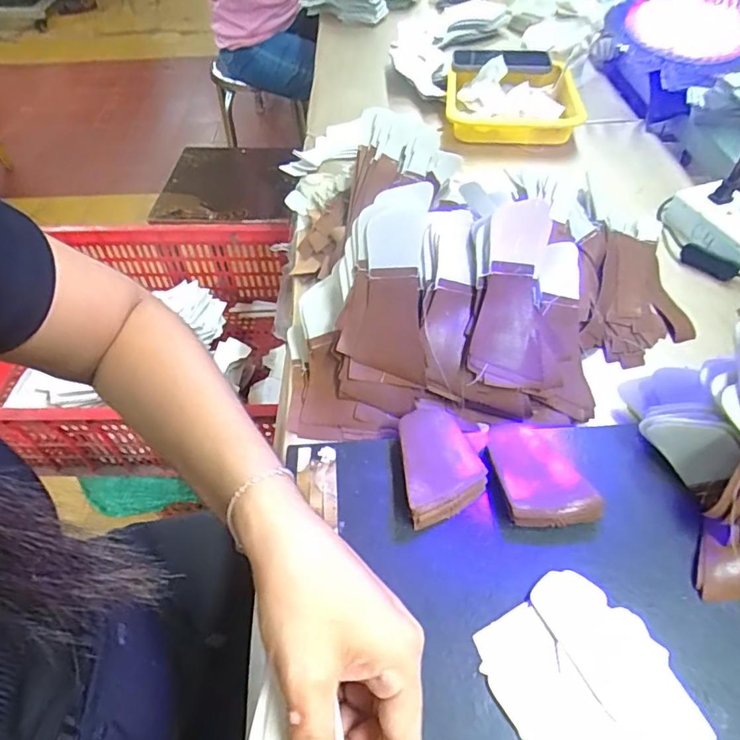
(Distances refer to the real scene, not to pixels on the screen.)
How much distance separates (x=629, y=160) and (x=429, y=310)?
507 mm

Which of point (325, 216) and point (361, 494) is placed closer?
point (361, 494)

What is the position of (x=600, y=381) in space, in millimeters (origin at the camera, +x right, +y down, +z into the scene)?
(218, 11, 491)

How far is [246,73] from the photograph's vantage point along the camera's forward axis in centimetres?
141.6

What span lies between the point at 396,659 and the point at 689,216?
0.608 meters

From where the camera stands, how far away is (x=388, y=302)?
440 millimetres

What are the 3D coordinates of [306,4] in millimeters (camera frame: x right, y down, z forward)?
(-149, -854, 1211)

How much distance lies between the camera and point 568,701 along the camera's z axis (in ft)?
0.982

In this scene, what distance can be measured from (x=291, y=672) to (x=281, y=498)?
7.2 centimetres

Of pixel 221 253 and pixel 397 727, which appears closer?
pixel 397 727

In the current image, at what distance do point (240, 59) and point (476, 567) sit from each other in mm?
1511

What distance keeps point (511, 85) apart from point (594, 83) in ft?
0.716

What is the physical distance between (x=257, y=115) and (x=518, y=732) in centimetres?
265.7

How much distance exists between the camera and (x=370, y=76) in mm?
891

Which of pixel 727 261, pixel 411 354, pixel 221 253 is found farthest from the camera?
pixel 221 253

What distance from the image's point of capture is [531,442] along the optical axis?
0.400m

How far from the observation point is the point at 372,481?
399 mm

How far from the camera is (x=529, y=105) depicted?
0.797m

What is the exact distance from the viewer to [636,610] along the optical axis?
33.4cm

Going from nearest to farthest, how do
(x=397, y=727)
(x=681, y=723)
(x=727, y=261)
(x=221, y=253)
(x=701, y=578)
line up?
(x=397, y=727)
(x=681, y=723)
(x=701, y=578)
(x=727, y=261)
(x=221, y=253)

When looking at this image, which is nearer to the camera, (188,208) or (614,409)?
(614,409)

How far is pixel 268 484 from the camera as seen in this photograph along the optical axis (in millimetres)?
249

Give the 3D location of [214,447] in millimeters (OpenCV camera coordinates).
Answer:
(-81, 41, 271)
